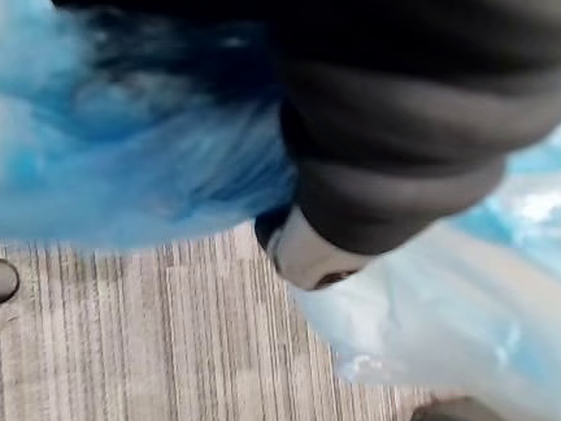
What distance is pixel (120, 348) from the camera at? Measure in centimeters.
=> 55.1 centimeters
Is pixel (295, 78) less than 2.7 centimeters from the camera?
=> No
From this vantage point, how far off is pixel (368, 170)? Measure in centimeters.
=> 6.4 centimeters
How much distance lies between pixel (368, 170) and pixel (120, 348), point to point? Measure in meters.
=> 0.587 meters
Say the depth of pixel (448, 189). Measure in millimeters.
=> 66 millimeters
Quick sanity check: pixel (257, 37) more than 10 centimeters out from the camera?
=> No
